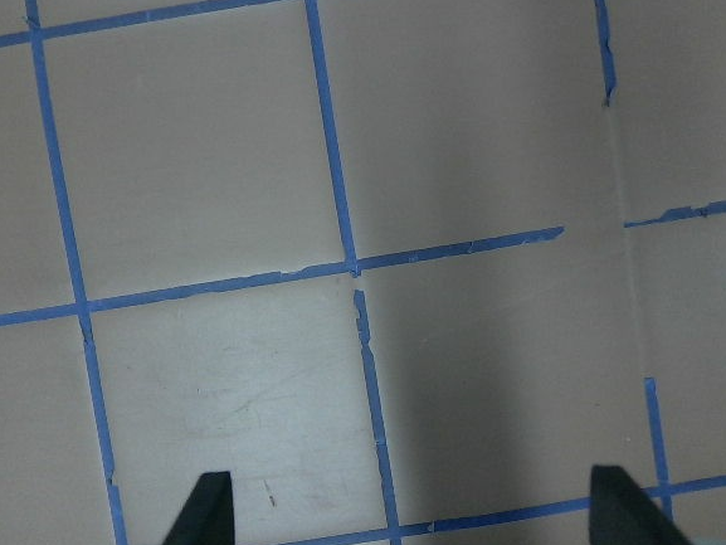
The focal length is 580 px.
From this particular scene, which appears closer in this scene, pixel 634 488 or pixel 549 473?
pixel 634 488

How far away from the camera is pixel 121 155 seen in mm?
506

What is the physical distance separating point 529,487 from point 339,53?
1.359 feet

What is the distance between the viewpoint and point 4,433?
51.5 cm

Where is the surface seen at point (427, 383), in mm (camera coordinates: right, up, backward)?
(56, -97, -513)

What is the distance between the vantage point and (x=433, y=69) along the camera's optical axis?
1.648 ft

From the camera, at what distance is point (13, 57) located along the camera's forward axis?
0.50 metres

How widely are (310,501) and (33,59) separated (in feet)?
1.49

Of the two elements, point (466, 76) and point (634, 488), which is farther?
point (466, 76)

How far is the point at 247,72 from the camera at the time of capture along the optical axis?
503 millimetres

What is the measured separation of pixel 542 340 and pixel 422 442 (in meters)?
0.14

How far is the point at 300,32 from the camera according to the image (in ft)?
1.64

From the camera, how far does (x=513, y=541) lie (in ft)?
1.70

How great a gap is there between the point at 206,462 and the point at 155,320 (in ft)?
0.44

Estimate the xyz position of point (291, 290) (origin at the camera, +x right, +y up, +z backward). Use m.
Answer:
(-0.063, -0.015, -0.510)

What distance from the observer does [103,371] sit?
0.51m

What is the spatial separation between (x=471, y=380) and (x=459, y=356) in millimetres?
23

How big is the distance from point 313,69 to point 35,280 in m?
0.30

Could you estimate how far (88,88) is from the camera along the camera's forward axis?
1.653ft

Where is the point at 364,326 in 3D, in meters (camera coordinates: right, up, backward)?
(0.001, -0.047, -0.511)

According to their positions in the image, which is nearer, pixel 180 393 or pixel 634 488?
pixel 634 488
